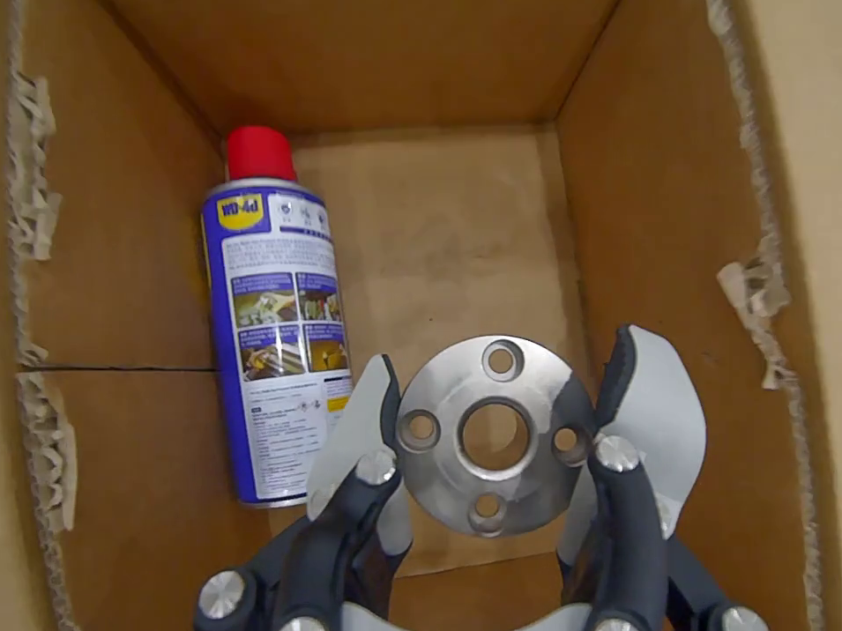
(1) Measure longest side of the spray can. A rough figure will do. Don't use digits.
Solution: one hundred ninety-one millimetres
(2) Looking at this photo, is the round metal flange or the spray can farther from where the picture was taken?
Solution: the round metal flange
